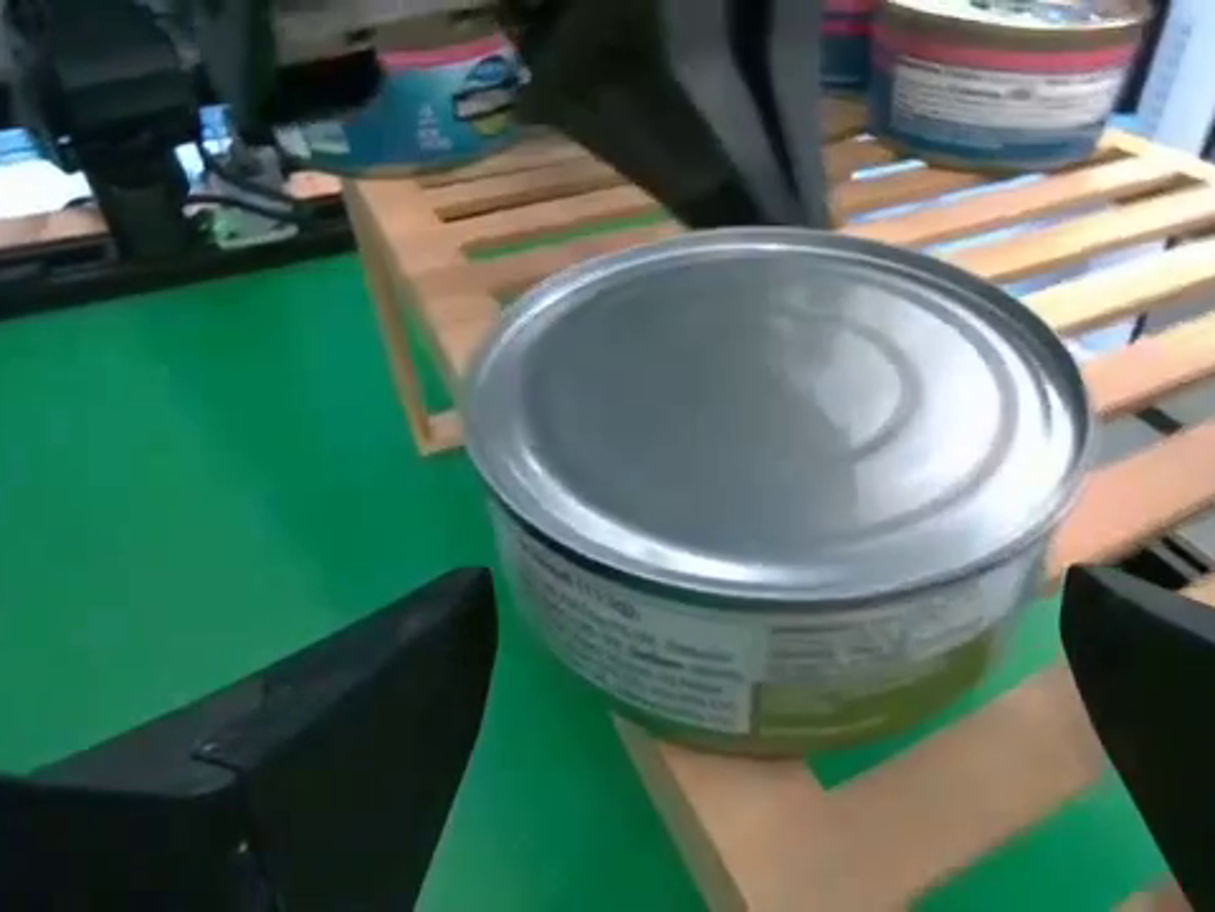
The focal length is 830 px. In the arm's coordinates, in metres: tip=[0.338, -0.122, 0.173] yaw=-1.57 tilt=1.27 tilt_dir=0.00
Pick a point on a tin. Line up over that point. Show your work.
Tin: pixel (778, 414)
Where the gripper would land: (785, 599)
Error right in the picture ≈ -0.001 m
Error up in the picture ≈ 0.017 m
Picture right, in the arm's axes = (cos(yaw), sin(yaw)) = (cos(-1.57), sin(-1.57)) = (0.001, -1.000)
Picture up, in the arm's axes = (-sin(yaw), cos(yaw)) = (1.000, 0.001)
Move = error right · picture right + error up · picture up = -0.001 · (0.001, -1.000) + 0.017 · (1.000, 0.001) = (0.017, 0.001) m
Target = tip + move = (0.338, -0.122) + (0.017, 0.001) = (0.355, -0.121) m
Length of the move = √(0.017² + 0.001²) = 0.017 m
Lined up before moving (within 0.02 m)? 0.017 < 0.02, so yes
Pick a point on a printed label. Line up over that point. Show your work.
Printed label: pixel (687, 659)
Where the gripper would land: (785, 599)
Error right in the picture ≈ -0.013 m
Error up in the picture ≈ -0.013 m
Picture right, in the arm's axes = (cos(yaw), sin(yaw)) = (cos(-1.57), sin(-1.57)) = (0.001, -1.000)
Picture up, in the arm's axes = (-sin(yaw), cos(yaw)) = (1.000, 0.001)
Move = error right · picture right + error up · picture up = -0.013 · (0.001, -1.000) + (-0.013) · (1.000, 0.001) = (-0.013, 0.013) m
Target = tip + move = (0.338, -0.122) + (-0.013, 0.013) = (0.325, -0.109) m
Length of the move = √((-0.013)² + 0.013²) = 0.018 m
Lined up before moving (within 0.02 m)? 0.018 < 0.02, so yes
